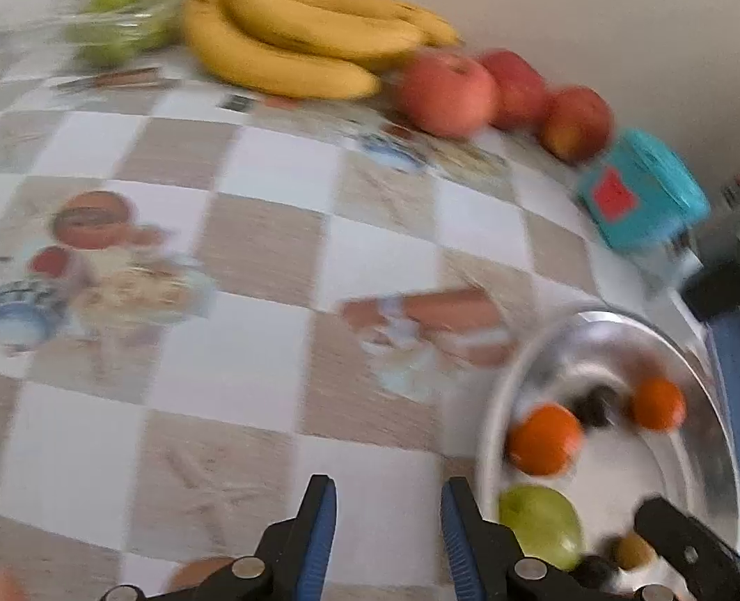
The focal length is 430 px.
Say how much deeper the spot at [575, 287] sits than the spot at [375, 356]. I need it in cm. Looks like 7.3 centimetres.
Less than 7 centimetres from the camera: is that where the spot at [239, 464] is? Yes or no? No.
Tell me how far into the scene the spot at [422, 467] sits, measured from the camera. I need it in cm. I'd say 17.9 centimetres.
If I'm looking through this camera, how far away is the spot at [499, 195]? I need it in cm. Estimated at 29.5 centimetres.
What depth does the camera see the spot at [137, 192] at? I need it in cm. Its depth is about 20.9 centimetres.
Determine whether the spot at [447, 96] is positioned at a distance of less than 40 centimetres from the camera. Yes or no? Yes.
